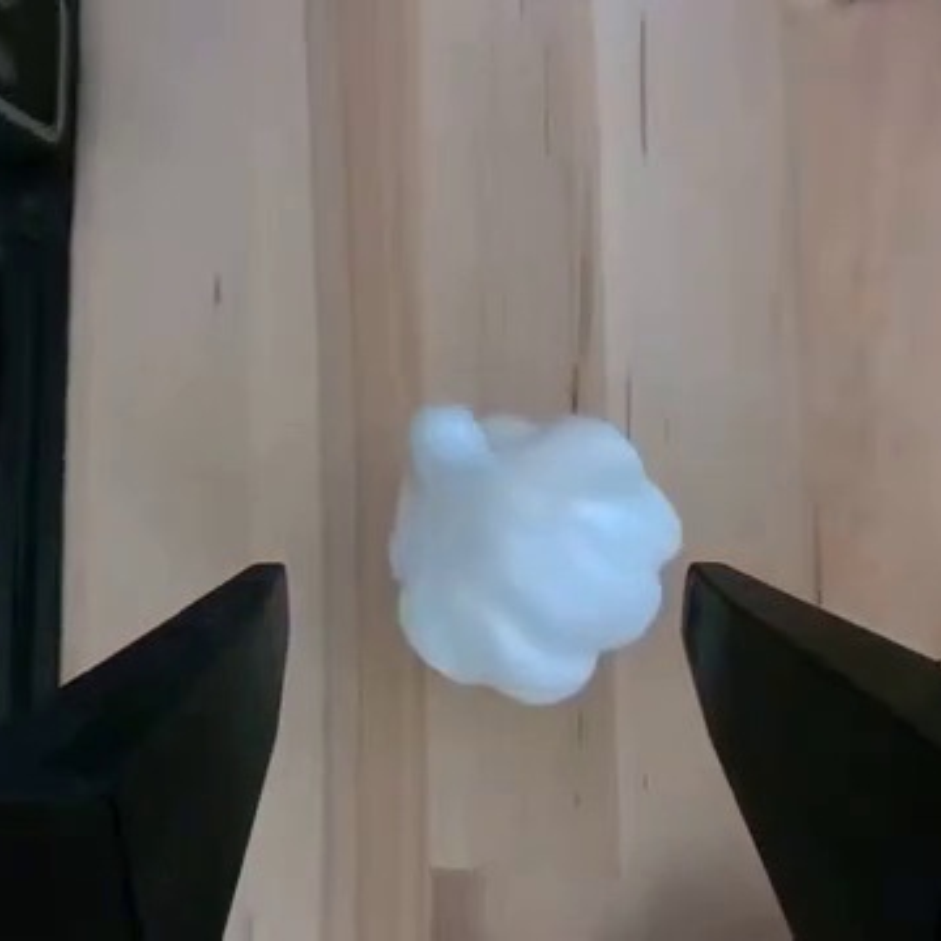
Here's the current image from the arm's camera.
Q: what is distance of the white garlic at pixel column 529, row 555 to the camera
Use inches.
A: 6.0 in
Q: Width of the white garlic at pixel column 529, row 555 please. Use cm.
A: 5.3 cm
